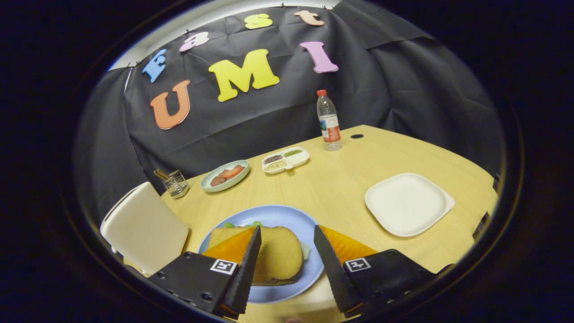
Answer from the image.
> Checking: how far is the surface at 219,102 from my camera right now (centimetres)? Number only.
65.6
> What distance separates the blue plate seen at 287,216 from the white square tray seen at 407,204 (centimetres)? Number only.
20.2
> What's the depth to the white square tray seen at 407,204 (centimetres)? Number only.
16.5
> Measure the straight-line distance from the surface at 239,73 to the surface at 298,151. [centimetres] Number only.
62.4
